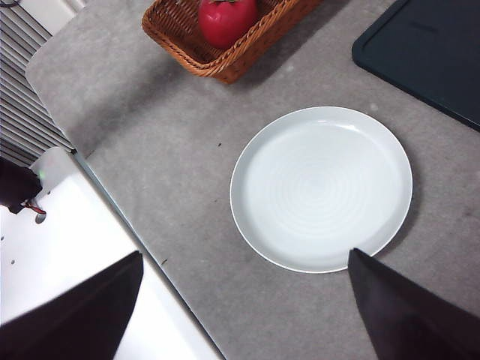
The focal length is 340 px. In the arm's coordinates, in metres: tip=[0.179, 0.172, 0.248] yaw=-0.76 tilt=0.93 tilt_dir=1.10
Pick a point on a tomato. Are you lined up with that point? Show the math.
Tomato: at (223, 19)
Where the gripper would land if lowered vertically: (335, 324)
Offset right in the image ≈ -0.089 m
Offset up in the image ≈ 0.365 m
Image right, in the arm's axes = (cos(yaw), sin(yaw)) = (cos(-0.76), sin(-0.76)) = (0.725, -0.689)
Image up, in the arm's axes = (-sin(yaw), cos(yaw)) = (0.689, 0.725)
Move = offset right * image right + offset up * image up = -0.089 * (0.725, -0.689) + 0.365 * (0.689, 0.725) = (0.187, 0.326) m
New position = tip + move = (0.179, 0.172) + (0.187, 0.326) = (0.366, 0.498) m
Distance to move = sqrt(0.187^2 + 0.326^2) = 0.376 m
Lined up (within 0.02 m)? 0.376 >= 0.02, so no
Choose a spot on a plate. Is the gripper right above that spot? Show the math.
Plate: at (320, 185)
Where the gripper would land if lowered vertically: (335, 324)
Offset right in the image ≈ 0.003 m
Offset up in the image ≈ 0.136 m
Image right, in the arm's axes = (cos(yaw), sin(yaw)) = (cos(-0.76), sin(-0.76)) = (0.725, -0.689)
Image up, in the arm's axes = (-sin(yaw), cos(yaw)) = (0.689, 0.725)
Move = offset right * image right + offset up * image up = 0.003 * (0.725, -0.689) + 0.136 * (0.689, 0.725) = (0.096, 0.097) m
New position = tip + move = (0.179, 0.172) + (0.096, 0.097) = (0.275, 0.269) m
Distance to move = sqrt(0.096^2 + 0.097^2) = 0.136 m
Lined up (within 0.02 m)? 0.136 >= 0.02, so no
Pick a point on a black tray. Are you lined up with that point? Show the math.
Black tray: at (422, 45)
Where the gripper would land if lowered vertically: (335, 324)
Offset right in the image ≈ 0.135 m
Offset up in the image ≈ 0.289 m
Image right, in the arm's axes = (cos(yaw), sin(yaw)) = (cos(-0.76), sin(-0.76)) = (0.725, -0.689)
Image up, in the arm's axes = (-sin(yaw), cos(yaw)) = (0.689, 0.725)
Move = offset right * image right + offset up * image up = 0.135 * (0.725, -0.689) + 0.289 * (0.689, 0.725) = (0.297, 0.117) m
New position = tip + move = (0.179, 0.172) + (0.297, 0.117) = (0.476, 0.289) m
Distance to move = sqrt(0.297^2 + 0.117^2) = 0.319 m
Lined up (within 0.02 m)? 0.319 >= 0.02, so no
